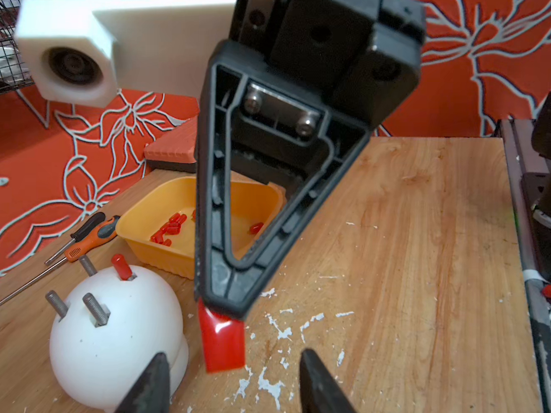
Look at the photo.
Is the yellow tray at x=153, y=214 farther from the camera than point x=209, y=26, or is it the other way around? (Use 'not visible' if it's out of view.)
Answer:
The yellow tray at x=153, y=214
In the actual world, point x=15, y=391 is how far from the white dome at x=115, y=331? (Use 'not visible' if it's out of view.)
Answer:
Roughly 20.7 cm
